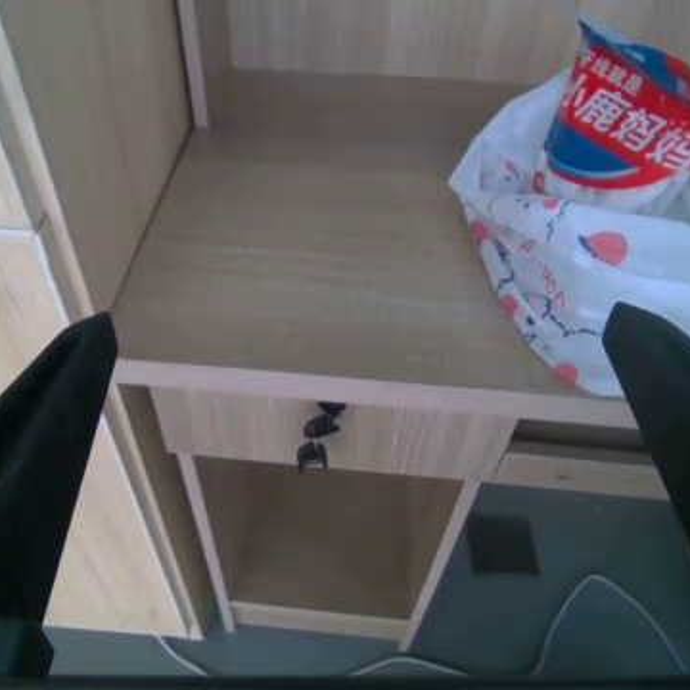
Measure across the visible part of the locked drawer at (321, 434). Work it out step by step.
Physical size ≈ 28.1 cm
Edge pixels: (159, 421), (503, 449)
Apparent size = √((503 − 159)² + (449 − 421)²) = 345 px
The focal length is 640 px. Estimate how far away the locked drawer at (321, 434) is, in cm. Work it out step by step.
Distance = focal length × physical size / apparent size = 640 × 28.1 / 345 = 52.1 cm
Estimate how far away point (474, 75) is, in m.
0.702
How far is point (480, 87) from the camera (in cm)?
70.3
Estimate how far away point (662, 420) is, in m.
0.110
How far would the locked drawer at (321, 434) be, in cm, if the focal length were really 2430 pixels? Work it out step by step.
Distance = focal length × physical size / apparent size = 2430 × 28.1 / 345 = 197.9 cm
